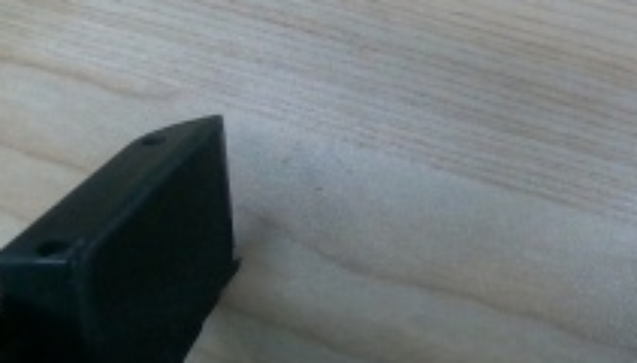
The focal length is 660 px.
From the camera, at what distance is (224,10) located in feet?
0.417

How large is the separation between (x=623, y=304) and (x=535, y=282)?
13mm

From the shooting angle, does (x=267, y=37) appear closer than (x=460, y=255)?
No

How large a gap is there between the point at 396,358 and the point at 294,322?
16 mm

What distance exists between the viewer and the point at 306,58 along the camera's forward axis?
0.394ft

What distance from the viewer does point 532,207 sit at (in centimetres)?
10.2

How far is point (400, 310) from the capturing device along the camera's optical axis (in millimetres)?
100

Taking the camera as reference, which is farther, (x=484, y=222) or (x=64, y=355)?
(x=484, y=222)

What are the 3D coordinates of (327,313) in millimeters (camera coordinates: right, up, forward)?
(2, -20, 102)

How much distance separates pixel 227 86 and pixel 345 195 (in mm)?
30

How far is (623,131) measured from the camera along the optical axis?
0.342 feet

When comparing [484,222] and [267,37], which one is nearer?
[484,222]

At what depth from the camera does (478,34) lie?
0.116m

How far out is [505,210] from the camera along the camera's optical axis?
0.337ft

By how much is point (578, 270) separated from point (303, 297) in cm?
4.2

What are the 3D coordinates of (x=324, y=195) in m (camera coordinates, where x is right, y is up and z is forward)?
(0.001, -0.002, 0.109)

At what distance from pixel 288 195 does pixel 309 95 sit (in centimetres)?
1.9

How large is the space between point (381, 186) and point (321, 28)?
0.034 metres

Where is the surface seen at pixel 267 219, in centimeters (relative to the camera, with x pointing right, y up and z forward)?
(-0.8, -0.6, 10.9)

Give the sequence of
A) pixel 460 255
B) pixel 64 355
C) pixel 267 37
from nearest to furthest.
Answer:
pixel 64 355
pixel 460 255
pixel 267 37

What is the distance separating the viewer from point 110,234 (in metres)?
0.067

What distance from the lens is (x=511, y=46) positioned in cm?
11.4

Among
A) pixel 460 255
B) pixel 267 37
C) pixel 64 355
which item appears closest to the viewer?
pixel 64 355
